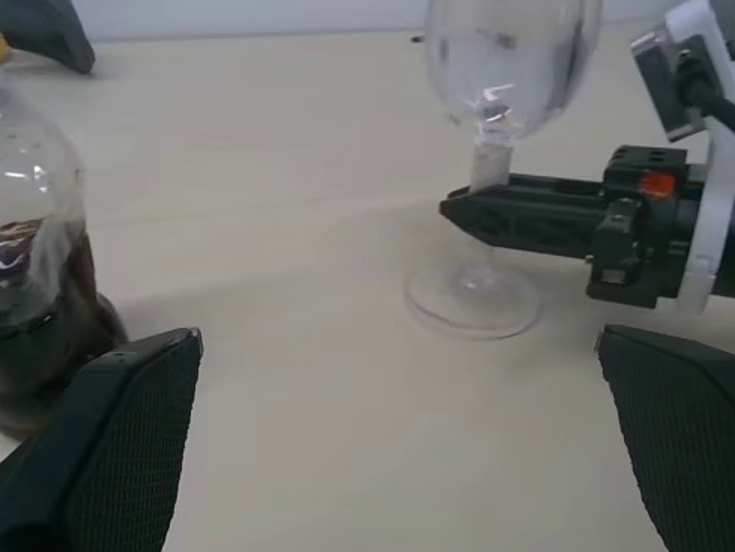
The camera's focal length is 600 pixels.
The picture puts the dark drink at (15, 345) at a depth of 20 cm.
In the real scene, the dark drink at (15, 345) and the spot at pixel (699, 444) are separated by 21 cm, point to point.
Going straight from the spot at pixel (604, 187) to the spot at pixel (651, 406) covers 19 cm.
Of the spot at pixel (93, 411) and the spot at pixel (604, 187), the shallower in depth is the spot at pixel (93, 411).
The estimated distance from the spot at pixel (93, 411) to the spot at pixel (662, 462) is 8 cm.
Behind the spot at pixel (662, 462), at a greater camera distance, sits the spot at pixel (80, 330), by 14 cm.
